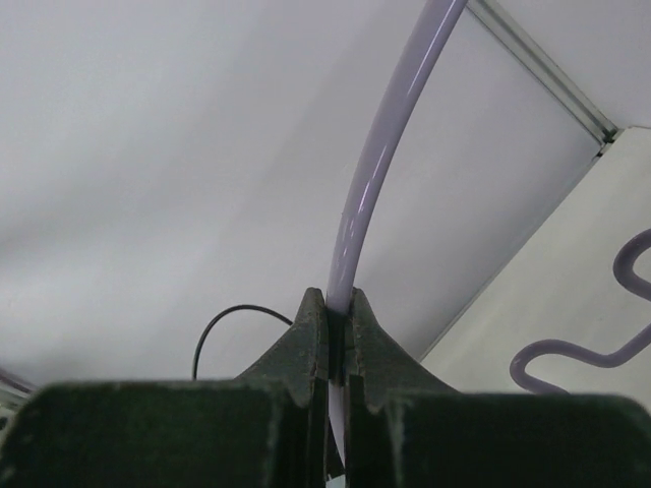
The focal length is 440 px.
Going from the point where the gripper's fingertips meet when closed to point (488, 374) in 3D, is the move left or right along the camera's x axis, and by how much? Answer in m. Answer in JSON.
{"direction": "right", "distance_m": 0.254}

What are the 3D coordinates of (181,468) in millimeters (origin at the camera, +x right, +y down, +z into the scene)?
(-10, 15, 30)

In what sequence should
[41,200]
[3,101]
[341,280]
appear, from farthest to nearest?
[41,200] > [3,101] > [341,280]

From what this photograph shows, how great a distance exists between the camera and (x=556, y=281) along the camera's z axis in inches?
26.16

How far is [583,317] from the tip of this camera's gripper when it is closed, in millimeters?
571

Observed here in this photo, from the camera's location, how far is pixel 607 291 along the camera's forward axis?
1.900 feet

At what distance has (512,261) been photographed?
2.535 ft

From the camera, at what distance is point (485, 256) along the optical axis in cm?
86.3

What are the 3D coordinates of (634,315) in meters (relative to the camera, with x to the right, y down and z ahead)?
(0.387, 0.090, 0.529)

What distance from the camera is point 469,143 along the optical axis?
775mm

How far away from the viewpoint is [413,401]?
1.29 inches

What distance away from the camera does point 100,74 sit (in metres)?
0.674

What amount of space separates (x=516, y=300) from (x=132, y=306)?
682 millimetres

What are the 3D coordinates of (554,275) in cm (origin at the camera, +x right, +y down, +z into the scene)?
(36.2, 4.9, 67.4)

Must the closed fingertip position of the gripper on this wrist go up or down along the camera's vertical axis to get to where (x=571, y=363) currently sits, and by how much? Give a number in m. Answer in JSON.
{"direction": "down", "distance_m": 0.143}

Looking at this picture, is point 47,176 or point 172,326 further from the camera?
point 172,326

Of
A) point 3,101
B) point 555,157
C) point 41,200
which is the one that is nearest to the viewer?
point 3,101

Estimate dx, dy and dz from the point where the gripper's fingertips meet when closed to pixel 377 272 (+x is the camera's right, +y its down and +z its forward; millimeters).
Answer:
(98, 39, 703)

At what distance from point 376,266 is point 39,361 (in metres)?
0.667

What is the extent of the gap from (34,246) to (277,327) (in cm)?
44.7

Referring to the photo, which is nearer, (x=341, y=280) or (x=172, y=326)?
(x=341, y=280)

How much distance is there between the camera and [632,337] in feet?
1.696

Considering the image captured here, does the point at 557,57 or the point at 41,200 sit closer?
the point at 557,57

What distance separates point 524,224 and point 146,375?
80.5 centimetres

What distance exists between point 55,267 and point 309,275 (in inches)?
17.58

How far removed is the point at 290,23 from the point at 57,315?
2.151ft

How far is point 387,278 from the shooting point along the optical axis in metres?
0.858
